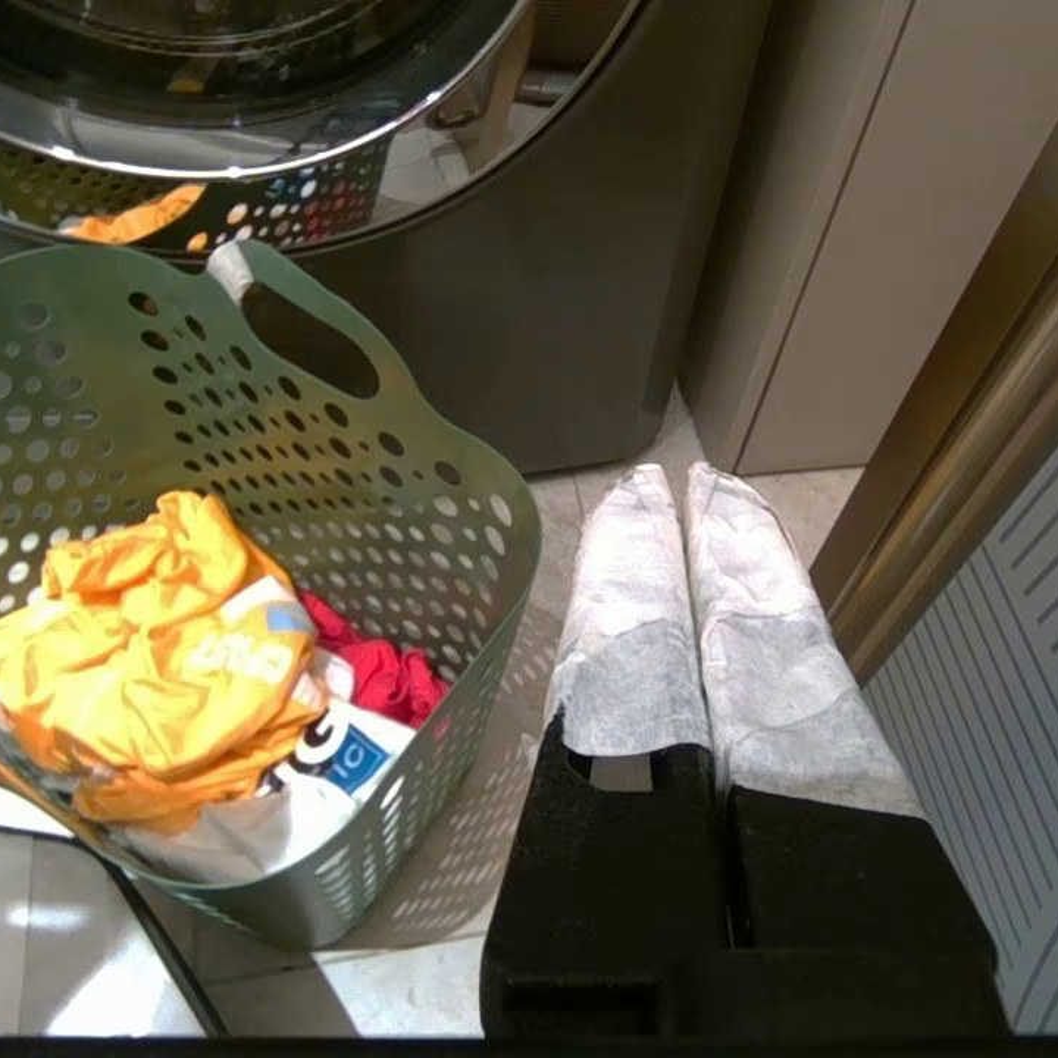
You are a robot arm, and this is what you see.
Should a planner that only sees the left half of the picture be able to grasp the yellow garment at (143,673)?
Yes
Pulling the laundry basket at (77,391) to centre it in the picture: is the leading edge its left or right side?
Right
